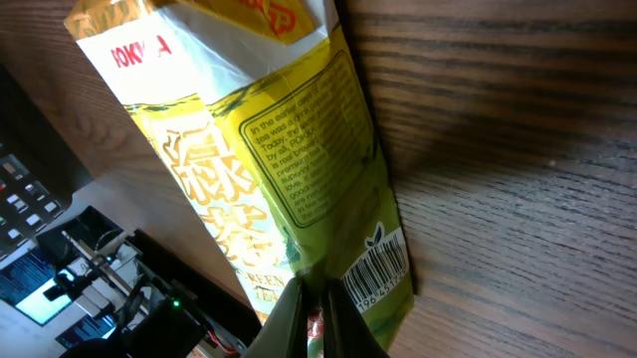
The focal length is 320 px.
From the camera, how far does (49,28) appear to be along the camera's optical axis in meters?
0.19

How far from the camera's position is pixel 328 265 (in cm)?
8.8

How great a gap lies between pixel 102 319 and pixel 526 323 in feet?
10.33

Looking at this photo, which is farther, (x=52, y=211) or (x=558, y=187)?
(x=52, y=211)

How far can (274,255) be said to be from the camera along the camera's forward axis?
91 millimetres

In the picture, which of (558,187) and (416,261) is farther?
(416,261)

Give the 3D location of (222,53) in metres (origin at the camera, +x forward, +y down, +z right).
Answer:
(0.064, -0.025, -0.018)

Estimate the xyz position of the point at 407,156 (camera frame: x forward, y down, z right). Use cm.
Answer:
(9.2, -0.6, 2.6)

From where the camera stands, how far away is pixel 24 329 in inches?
102.37

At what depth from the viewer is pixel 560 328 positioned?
0.10 m

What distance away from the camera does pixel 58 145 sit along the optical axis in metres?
0.38

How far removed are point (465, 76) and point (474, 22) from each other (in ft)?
0.04

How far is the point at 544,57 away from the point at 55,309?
11.385ft

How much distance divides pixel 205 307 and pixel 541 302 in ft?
1.04

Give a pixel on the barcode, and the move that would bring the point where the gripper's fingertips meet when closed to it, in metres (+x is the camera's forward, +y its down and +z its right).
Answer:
(383,268), offset (0.013, -0.004, 0.023)

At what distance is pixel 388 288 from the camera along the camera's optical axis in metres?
0.11

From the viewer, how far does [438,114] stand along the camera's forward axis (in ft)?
0.26

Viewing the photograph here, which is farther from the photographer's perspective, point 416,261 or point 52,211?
point 52,211
